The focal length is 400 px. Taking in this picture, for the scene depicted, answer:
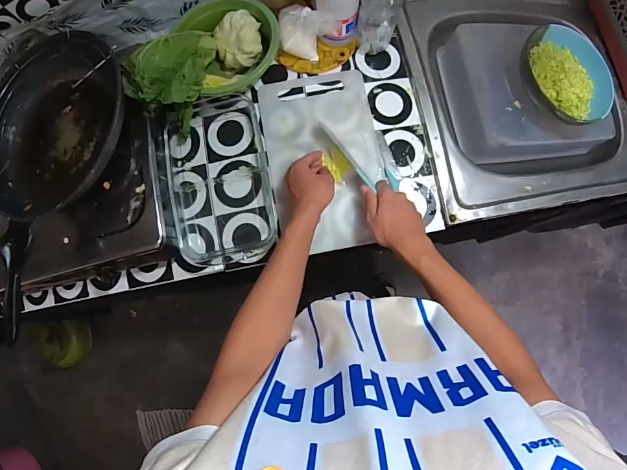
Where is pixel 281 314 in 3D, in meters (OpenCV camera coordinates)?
(-0.039, 0.097, 0.483)

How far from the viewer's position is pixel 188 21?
63.7 cm

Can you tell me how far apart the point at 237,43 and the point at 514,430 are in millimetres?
704

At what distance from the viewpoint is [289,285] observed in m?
0.505

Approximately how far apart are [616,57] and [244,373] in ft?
3.315

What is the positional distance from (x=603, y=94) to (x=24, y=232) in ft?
3.451

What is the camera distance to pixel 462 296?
485 millimetres

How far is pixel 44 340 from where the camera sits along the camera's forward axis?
1.273m

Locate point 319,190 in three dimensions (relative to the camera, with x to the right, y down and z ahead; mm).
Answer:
(8, -67, 598)

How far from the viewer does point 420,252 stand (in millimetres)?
539

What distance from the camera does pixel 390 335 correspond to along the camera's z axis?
43.6cm

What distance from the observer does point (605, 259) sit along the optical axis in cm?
149.6

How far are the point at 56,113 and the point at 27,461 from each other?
185.4 centimetres

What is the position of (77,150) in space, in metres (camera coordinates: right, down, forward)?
(-0.396, -0.145, 0.575)

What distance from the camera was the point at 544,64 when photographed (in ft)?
2.038

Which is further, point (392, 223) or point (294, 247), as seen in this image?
point (392, 223)

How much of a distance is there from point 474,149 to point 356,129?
24.1cm

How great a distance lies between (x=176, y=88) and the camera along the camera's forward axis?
1.839 ft

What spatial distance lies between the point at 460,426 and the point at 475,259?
136.1 centimetres
